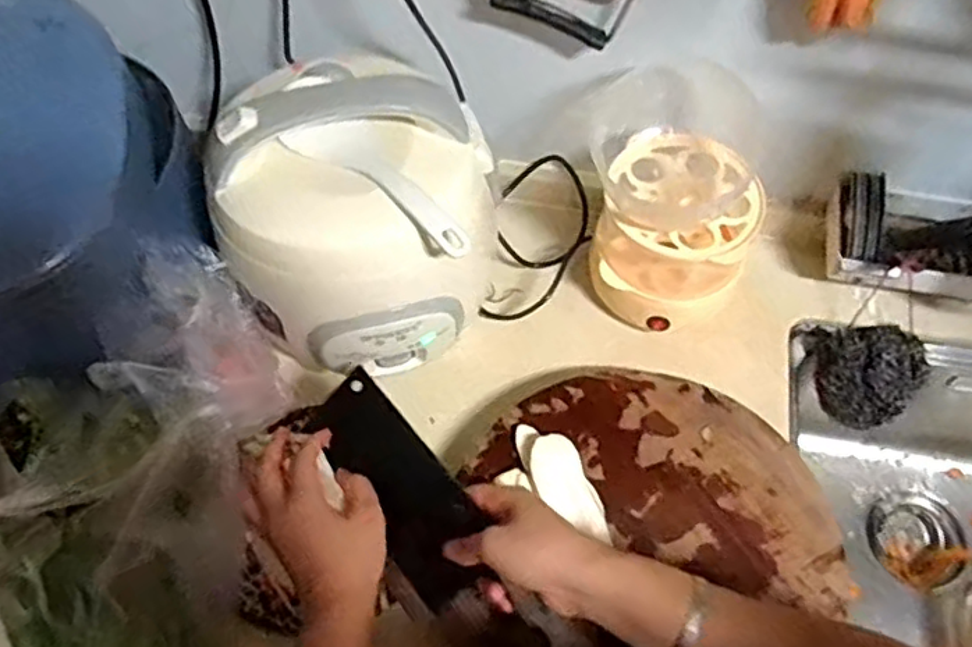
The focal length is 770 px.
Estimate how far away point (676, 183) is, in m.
0.65
